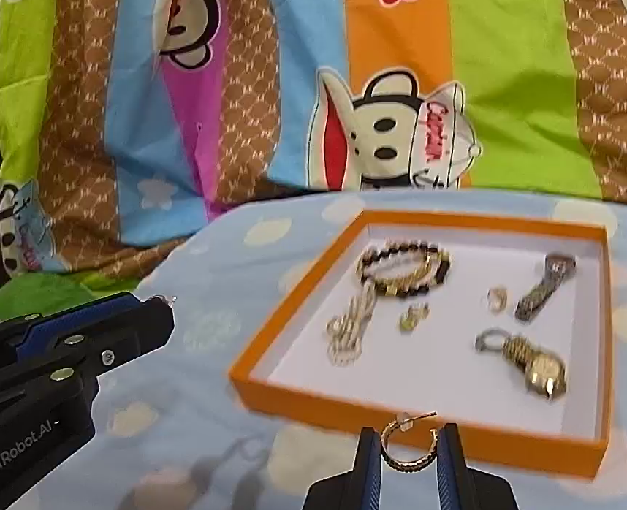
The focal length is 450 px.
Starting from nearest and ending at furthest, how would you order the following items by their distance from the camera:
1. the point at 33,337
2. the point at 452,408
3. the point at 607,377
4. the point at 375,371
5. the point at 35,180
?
the point at 33,337 → the point at 607,377 → the point at 452,408 → the point at 375,371 → the point at 35,180

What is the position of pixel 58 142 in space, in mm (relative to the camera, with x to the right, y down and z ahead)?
(-395, -184, 601)

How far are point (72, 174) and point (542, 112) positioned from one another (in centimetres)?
66.3

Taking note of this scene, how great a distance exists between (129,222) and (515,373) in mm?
603

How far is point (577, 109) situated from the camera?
45.5 cm

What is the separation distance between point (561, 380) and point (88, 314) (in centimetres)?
23.2

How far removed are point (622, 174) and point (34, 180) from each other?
2.510 feet

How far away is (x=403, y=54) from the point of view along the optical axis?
527 millimetres

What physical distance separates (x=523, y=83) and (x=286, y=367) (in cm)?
42.3

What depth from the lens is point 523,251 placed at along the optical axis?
1.104 feet

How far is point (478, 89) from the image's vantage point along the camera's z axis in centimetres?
49.6

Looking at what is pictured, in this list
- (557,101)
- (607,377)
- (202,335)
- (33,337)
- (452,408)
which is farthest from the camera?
(557,101)

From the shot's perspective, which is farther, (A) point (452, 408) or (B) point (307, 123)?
(B) point (307, 123)

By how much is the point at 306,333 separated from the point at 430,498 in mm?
156

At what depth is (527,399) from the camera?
0.721 feet

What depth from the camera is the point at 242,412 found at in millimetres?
272

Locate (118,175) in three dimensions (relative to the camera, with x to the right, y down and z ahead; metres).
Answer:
(-0.304, -0.130, 0.650)

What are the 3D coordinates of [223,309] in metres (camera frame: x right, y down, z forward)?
(-0.077, 0.044, 0.378)

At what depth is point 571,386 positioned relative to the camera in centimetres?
21.6

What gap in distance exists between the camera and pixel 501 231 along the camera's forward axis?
34.2cm

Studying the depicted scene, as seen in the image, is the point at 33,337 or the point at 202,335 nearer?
the point at 33,337

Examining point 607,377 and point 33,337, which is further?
point 607,377

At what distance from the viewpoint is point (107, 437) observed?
0.936 feet
